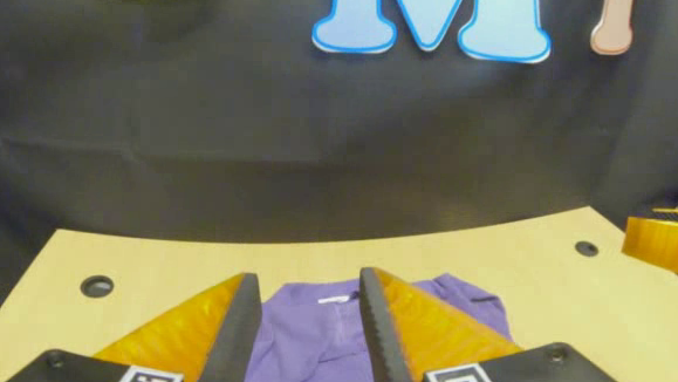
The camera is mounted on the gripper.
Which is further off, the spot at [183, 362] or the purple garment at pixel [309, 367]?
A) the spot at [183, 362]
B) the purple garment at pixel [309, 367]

B

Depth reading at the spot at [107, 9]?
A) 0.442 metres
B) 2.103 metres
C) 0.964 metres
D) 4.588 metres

A

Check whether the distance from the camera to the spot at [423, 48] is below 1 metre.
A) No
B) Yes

B

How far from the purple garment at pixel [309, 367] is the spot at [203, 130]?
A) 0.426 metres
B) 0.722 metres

A

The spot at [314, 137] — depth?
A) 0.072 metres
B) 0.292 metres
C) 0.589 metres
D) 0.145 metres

C

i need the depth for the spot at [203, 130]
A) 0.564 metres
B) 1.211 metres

A

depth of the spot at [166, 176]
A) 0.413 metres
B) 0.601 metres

B

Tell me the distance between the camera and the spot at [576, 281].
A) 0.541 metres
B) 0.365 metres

A

